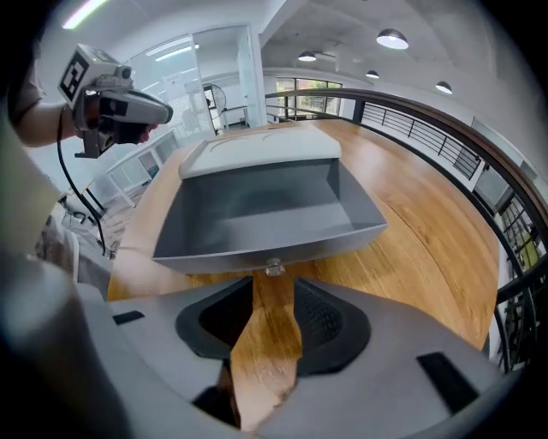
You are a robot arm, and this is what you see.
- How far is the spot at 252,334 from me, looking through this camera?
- 0.100 meters
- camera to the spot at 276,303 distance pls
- 0.119 meters
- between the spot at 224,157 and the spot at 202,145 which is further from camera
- the spot at 202,145
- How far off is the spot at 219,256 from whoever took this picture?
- 0.101 meters
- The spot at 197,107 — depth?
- 1.584 meters
